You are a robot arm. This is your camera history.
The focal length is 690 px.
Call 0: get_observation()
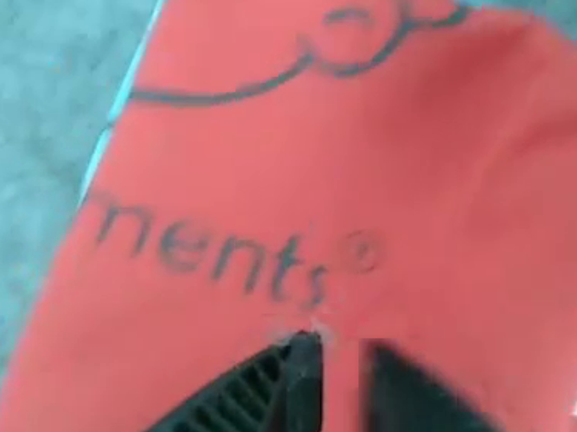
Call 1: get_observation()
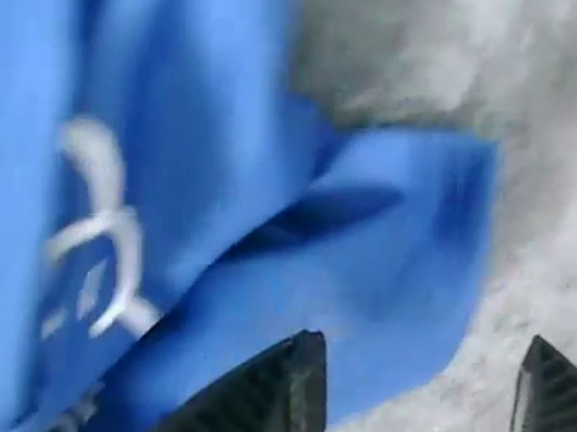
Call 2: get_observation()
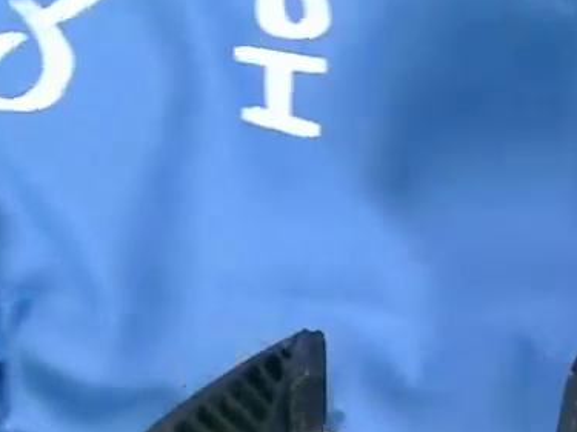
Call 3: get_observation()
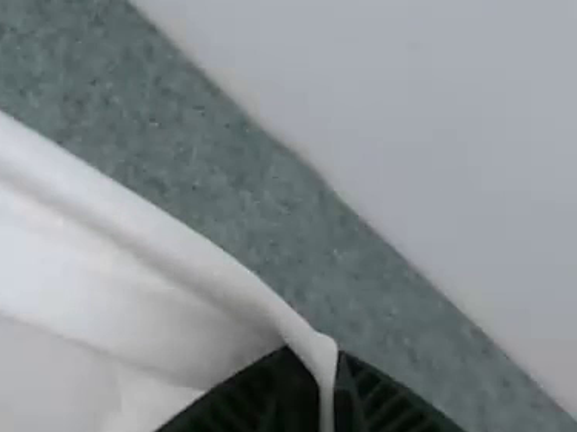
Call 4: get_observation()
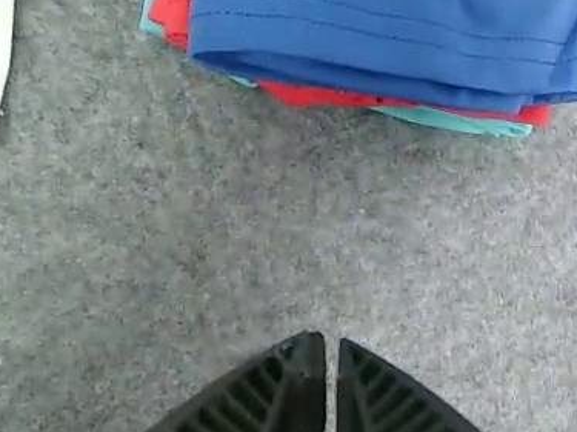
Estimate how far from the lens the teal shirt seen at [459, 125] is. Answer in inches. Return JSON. {"result_in": 10.5}
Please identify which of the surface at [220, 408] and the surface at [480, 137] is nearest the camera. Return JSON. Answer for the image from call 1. {"result": "surface at [220, 408]"}
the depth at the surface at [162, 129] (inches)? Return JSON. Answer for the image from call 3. {"result_in": 17.5}
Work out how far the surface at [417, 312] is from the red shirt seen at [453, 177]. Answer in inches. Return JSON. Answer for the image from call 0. {"result_in": 1.5}
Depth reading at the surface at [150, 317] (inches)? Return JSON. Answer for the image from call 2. {"result_in": 7.7}
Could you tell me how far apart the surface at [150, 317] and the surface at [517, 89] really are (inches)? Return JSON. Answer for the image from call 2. {"result_in": 4.5}
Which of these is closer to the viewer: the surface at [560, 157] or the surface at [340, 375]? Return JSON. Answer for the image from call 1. {"result": "surface at [560, 157]"}
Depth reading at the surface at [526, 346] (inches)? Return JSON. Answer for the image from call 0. {"result_in": 7.1}
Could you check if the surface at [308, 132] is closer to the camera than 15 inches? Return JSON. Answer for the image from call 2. {"result": true}
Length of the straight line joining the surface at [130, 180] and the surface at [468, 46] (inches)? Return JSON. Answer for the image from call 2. {"result_in": 3.4}
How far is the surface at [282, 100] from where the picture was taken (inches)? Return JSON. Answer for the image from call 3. {"result_in": 18.7}
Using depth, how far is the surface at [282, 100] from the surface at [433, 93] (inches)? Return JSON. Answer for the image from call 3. {"result_in": 4.2}
